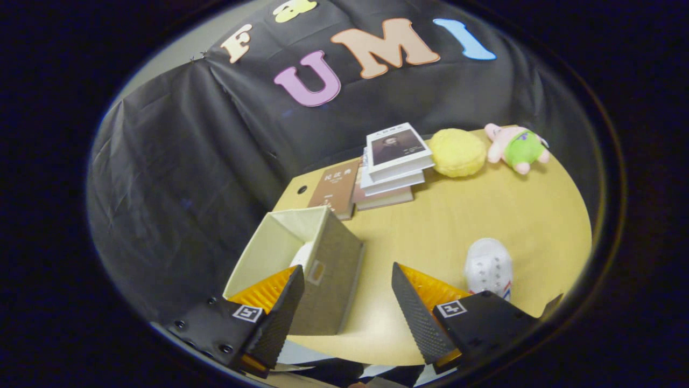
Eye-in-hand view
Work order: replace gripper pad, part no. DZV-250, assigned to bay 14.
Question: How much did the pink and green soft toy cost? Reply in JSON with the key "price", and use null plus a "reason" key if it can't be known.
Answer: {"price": null, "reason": "The photo doesn't show what the toy cost."}

Question: I'm wondering how far the grey fabric storage box located at (328, 269) is from the yellow plush ball located at (457, 152). Report lengths in cm. Tell me briefly.
Answer: Around 41.7 cm.

Question: What is the depth value of the spot at pixel (438, 268)? Report lengths in cm. Answer in a sentence.
Answer: Its depth is about 28.6 cm.

Question: Range to the grey fabric storage box located at (328, 269)? Report lengths in cm. Answer in a sentence.
Answer: Its depth is about 27.6 cm.

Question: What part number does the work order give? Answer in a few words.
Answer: DZV-250

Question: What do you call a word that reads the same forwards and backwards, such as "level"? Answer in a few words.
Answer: A palindrome

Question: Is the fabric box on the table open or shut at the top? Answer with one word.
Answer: Open

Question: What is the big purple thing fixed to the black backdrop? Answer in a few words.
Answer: A letter U

